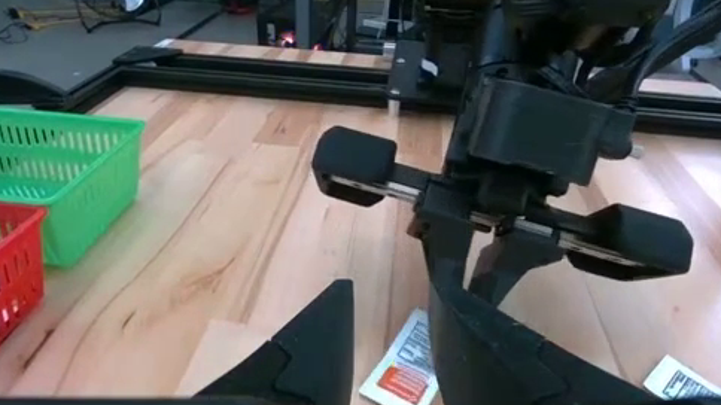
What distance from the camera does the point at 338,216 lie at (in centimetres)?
35.4

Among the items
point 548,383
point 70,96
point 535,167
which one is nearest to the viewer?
point 548,383

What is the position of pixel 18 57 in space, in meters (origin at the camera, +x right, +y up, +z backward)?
(-2.218, 0.942, -3.091)

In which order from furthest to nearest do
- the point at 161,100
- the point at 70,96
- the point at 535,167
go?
the point at 161,100
the point at 70,96
the point at 535,167

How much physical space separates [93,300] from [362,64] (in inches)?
18.62

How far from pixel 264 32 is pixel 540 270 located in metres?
2.250

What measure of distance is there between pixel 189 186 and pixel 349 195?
0.532ft

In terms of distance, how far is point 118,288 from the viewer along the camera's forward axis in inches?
11.02

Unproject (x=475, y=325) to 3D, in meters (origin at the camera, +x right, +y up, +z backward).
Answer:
(0.019, -0.021, -0.080)

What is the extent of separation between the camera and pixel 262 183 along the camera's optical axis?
387mm

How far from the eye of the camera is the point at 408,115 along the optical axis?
0.513m

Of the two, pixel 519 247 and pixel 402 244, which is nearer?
pixel 519 247

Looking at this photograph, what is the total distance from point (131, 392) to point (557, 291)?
245mm

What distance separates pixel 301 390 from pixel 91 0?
4279mm

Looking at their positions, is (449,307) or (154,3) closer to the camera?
(449,307)

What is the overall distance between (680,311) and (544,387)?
285 mm

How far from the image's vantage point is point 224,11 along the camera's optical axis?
3907 mm

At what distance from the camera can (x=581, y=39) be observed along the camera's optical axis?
20.9 centimetres

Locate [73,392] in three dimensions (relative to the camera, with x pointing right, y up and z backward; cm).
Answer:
(-13.6, -9.0, -22.1)

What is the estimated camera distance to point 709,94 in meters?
0.575

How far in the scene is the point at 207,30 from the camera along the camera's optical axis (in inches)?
136.73

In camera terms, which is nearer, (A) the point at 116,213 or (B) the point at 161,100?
(A) the point at 116,213

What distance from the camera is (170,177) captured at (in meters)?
0.386
